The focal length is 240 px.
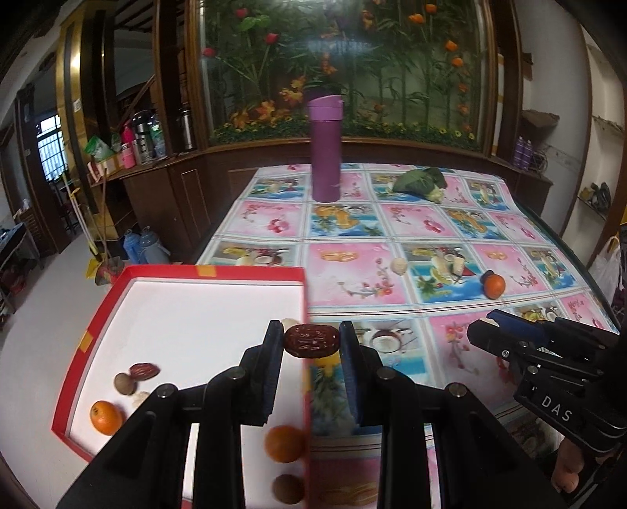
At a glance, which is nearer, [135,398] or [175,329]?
[135,398]

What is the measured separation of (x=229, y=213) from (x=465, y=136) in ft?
4.846

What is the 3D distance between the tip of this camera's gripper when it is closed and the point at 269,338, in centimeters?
3.3

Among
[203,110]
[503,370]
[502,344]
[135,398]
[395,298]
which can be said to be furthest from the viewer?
[203,110]

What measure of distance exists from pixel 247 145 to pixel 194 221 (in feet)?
1.985

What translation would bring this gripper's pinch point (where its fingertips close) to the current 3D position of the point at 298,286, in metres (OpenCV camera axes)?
(-0.015, -0.009, 0.162)

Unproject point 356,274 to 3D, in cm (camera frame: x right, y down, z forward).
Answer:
(6.0, 1.3, 31.7)

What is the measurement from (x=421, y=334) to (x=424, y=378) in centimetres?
5.4

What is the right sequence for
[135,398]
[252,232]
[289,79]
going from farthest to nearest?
[289,79] > [252,232] > [135,398]

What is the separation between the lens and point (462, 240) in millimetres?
370

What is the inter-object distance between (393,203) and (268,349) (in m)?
0.468

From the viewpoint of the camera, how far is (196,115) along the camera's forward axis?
1.094 m

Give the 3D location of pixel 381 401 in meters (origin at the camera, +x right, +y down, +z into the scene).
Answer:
(0.023, 0.046, 0.069)

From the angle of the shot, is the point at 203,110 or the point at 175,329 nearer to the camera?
the point at 175,329

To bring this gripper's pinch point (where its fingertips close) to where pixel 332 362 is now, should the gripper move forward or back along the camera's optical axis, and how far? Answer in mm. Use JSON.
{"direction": "forward", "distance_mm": 88}

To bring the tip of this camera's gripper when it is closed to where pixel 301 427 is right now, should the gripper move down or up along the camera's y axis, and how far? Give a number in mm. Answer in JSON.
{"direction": "down", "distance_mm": 98}

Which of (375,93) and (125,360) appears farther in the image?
(375,93)

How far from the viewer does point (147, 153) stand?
1250 millimetres

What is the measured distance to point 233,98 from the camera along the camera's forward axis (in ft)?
3.648

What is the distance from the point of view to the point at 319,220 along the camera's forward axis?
0.432m

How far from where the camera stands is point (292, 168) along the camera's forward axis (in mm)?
629

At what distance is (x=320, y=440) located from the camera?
0.522 ft

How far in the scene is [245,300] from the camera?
272 millimetres

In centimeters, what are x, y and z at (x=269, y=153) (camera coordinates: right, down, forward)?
(-23.6, -62.5, 124.0)

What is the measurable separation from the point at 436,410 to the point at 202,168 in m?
1.552

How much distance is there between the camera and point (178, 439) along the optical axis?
5.1 cm

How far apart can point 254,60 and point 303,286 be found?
54.40 inches
